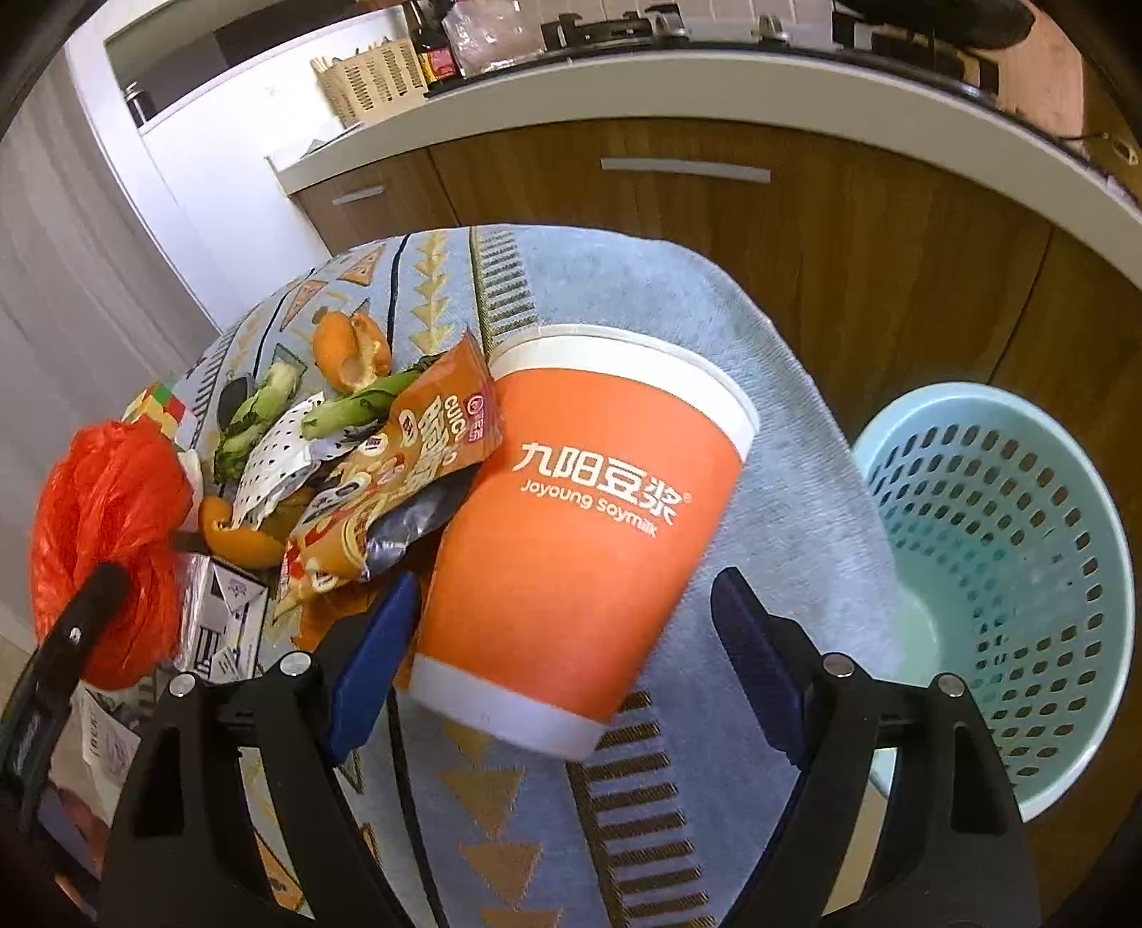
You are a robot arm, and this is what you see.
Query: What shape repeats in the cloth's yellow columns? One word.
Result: Triangles
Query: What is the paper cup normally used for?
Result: Holding drinks
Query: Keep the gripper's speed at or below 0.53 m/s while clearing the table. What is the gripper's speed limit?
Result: The gripper's speed limit is 0.53 m/s.
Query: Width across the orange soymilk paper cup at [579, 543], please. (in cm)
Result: 6.3
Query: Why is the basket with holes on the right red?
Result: It's light blue, not red.
